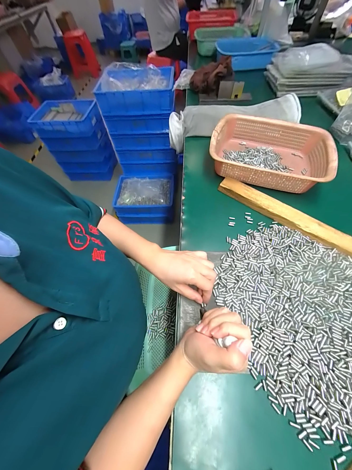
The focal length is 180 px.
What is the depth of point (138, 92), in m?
0.916
